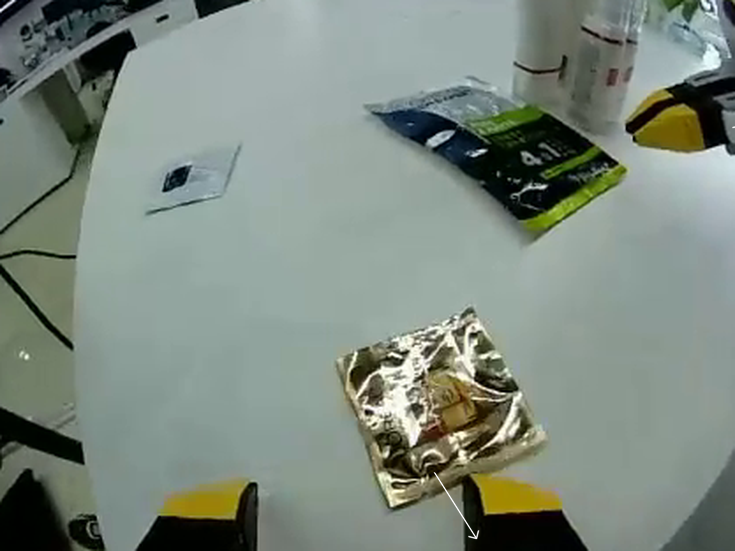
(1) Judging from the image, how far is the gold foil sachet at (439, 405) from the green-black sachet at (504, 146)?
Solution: roughly 16.6 cm
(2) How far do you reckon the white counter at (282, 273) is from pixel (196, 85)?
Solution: roughly 32.5 cm
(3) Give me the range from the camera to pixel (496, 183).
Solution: roughly 19.4 cm
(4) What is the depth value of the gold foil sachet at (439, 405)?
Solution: roughly 12.9 cm
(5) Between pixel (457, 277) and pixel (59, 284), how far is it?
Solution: roughly 172.1 cm
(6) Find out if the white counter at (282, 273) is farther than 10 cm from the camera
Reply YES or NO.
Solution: YES
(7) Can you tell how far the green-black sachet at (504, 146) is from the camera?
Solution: roughly 21.4 cm
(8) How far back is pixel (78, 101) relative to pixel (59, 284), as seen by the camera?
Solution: roughly 75.8 cm
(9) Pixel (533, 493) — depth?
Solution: roughly 8.7 cm
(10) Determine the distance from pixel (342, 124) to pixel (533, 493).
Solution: roughly 24.6 cm
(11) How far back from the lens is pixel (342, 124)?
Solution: roughly 25.1 cm
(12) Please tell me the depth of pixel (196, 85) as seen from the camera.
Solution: roughly 35.5 cm
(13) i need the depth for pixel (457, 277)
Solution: roughly 16.4 cm
